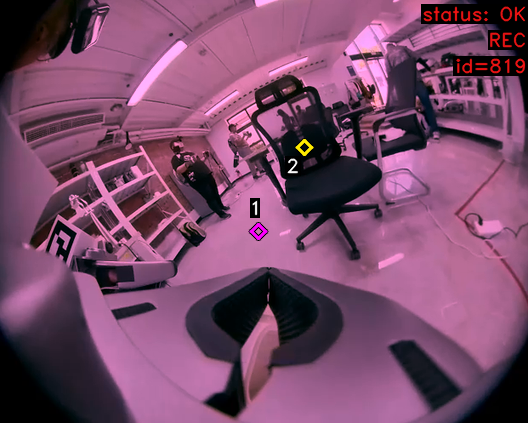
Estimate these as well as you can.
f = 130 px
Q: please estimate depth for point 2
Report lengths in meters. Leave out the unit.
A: 0.84
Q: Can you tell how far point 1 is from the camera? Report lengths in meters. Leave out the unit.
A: 1.46
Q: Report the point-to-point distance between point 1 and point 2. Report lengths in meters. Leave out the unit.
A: 0.99
